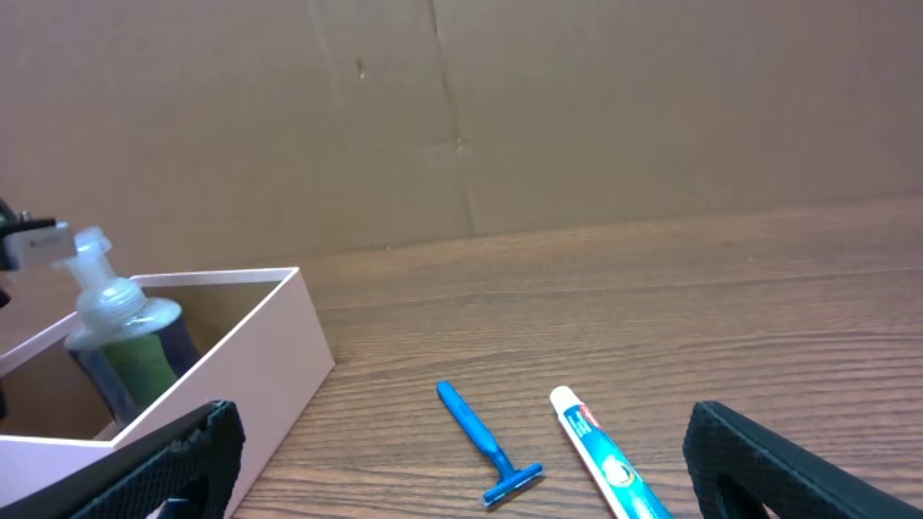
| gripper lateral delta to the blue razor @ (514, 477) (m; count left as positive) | -0.03 |
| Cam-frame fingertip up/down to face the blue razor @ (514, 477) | down |
